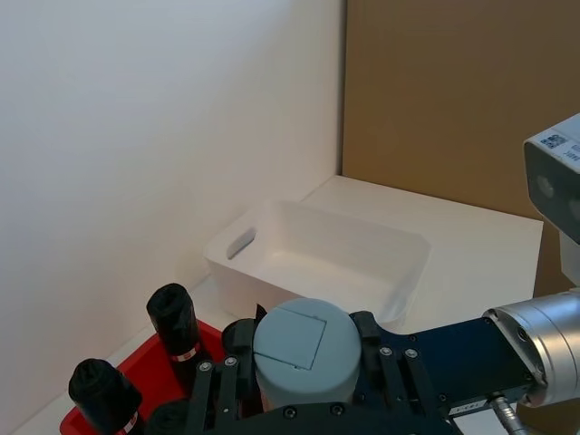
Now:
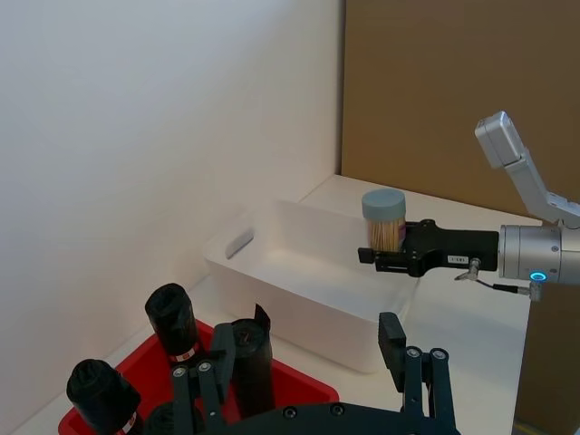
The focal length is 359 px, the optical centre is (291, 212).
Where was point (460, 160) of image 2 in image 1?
[462, 161]
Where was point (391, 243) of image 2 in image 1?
moved
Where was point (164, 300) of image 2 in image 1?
[165, 300]
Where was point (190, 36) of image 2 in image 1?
[192, 36]
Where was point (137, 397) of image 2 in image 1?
[139, 396]
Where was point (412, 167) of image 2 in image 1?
[414, 167]
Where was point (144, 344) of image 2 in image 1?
[145, 344]
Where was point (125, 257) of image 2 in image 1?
[126, 257]
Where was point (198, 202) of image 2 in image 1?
[200, 202]
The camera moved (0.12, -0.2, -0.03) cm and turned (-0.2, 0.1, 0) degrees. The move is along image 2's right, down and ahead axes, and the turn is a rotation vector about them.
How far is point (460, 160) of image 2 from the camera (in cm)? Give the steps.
Same point in image 1: (462, 161)
Lens distortion: small
Without the rotation = (462, 161) rotated by (0.2, -0.1, 0) degrees = (461, 160)
Parallax in x = 461 - 460 = 1 px, too small to triangulate
Estimated depth ≈ 80.3 cm
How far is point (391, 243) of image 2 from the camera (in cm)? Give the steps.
Same point in image 1: it moved, so can't triangulate
Estimated depth ≈ 41.8 cm
